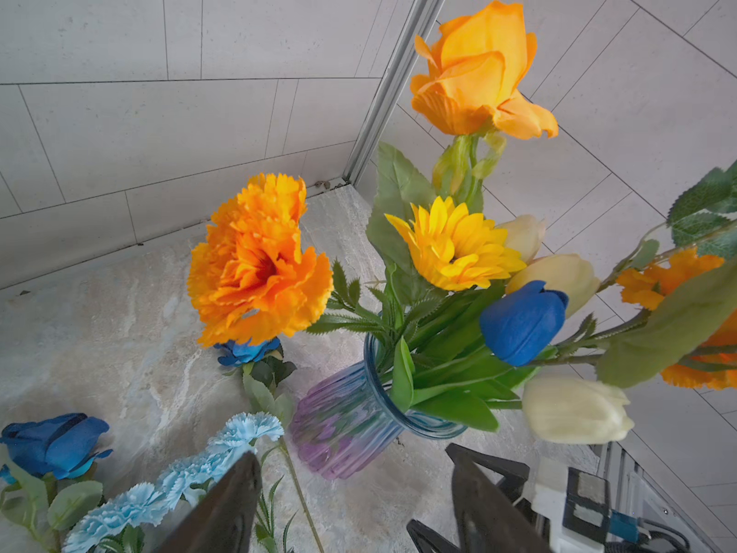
forward fingertip travel left to the dark blue tulip bud at column 524, row 324 = 2.8 inches
